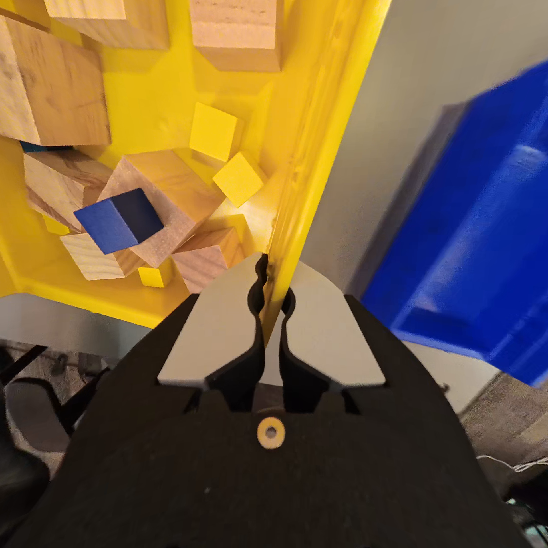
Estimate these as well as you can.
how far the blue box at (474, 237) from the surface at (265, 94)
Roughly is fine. 13 inches
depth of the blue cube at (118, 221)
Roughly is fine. 4 inches
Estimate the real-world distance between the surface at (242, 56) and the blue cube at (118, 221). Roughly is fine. 4 inches
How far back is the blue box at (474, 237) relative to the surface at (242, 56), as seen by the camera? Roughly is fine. 7 inches
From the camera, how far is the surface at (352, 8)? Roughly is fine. 3 inches
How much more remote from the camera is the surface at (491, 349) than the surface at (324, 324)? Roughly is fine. 10 inches
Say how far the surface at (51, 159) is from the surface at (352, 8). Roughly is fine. 7 inches
